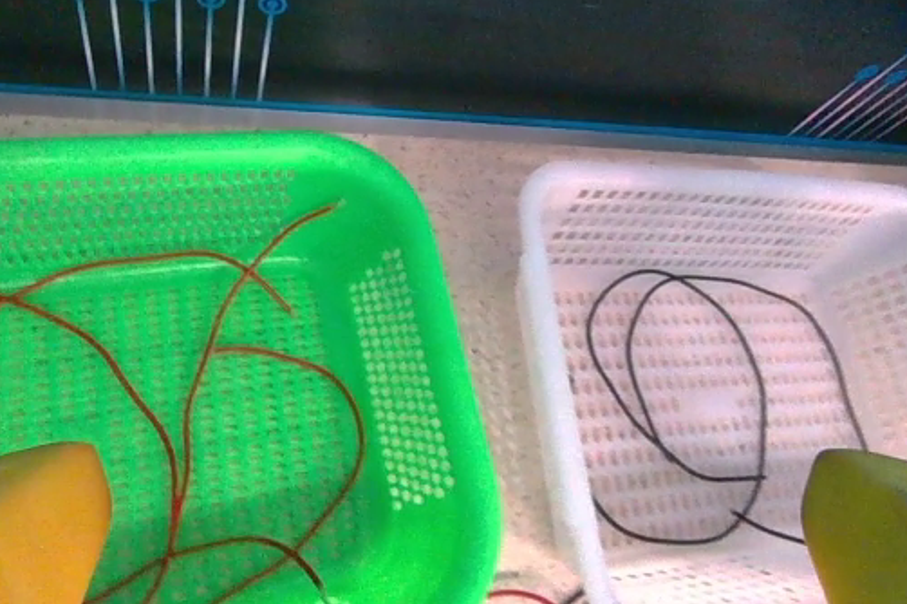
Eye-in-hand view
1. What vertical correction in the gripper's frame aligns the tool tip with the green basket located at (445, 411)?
169 mm down.
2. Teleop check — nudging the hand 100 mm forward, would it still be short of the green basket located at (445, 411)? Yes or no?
Yes.
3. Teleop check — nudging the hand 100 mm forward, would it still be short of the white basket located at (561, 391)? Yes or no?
Yes.
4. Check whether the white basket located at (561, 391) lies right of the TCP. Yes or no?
Yes.
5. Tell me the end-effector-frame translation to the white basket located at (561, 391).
55 mm right, 165 mm down, 215 mm forward.
